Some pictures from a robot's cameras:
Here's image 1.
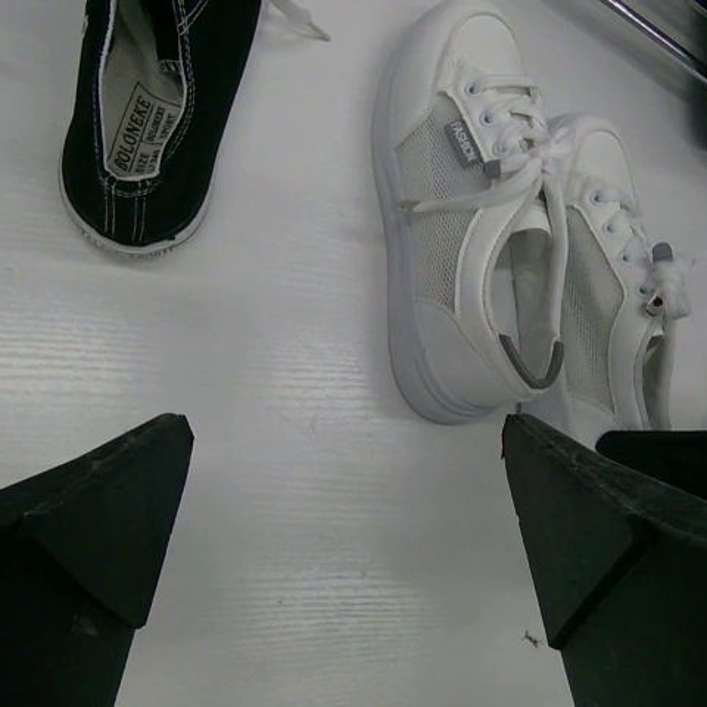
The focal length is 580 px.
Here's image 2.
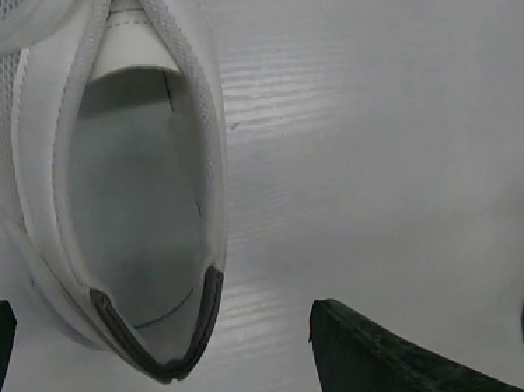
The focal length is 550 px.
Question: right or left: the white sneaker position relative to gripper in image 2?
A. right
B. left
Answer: B.

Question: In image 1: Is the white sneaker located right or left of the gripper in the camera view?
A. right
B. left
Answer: A.

